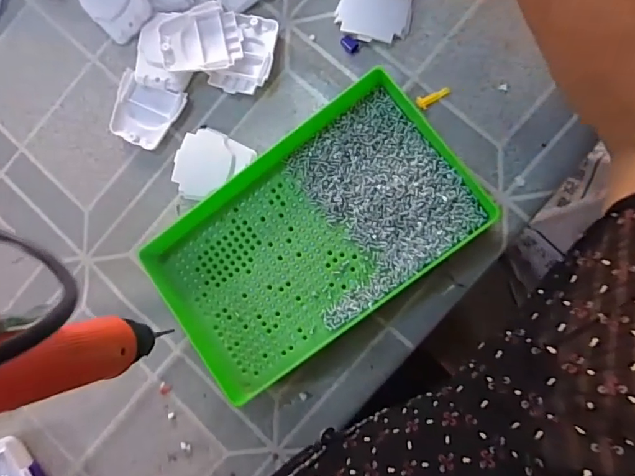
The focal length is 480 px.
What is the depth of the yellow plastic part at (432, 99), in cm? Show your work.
Endpoints: (416, 104), (450, 91)
True size ~ 3.0 cm
Size in the image = sqrt((450 - 416)**2 + (104 - 91)**2) = 36 px
Distance from the camera = focal length * true size / size in the image = 480 * 3.0 / 36 = 40.0 cm
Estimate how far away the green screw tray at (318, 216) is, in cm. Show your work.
Endpoints: (187, 337), (443, 139)
True size ~ 25.5 cm
Size in the image = sqrt((443 - 187)**2 + (337 - 139)**2) = 324 px
Distance from the camera = focal length * true size / size in the image = 480 * 25.5 / 324 = 37.8 cm
